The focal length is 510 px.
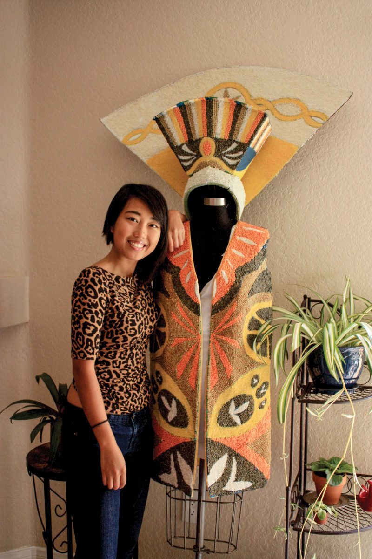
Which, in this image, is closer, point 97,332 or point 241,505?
point 97,332

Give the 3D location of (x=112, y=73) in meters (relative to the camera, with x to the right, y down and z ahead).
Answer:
(-0.28, -0.77, 1.91)

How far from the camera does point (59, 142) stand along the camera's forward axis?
6.42 feet

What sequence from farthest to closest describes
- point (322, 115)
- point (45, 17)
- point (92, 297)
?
1. point (45, 17)
2. point (322, 115)
3. point (92, 297)

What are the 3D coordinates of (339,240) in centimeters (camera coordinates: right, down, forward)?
(52, -13, 174)

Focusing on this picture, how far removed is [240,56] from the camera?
179cm

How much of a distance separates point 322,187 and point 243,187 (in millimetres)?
302

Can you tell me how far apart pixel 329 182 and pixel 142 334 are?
86 centimetres

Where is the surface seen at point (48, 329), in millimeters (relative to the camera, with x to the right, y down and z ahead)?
(-537, 193, 1996)

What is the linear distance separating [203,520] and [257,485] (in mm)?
249

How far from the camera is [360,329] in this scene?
1.43 meters

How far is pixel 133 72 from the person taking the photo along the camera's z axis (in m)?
1.89

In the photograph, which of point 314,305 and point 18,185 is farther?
point 18,185

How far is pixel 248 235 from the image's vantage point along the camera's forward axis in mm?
1412

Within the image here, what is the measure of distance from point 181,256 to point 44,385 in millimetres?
925

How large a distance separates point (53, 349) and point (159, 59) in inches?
45.7

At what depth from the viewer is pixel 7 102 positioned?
191 centimetres

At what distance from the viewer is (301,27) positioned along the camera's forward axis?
1.73 m

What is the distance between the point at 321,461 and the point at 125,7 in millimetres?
1732

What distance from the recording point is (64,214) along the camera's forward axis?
6.47 ft

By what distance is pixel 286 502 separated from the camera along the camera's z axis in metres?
1.44

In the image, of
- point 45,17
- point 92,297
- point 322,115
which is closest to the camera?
point 92,297
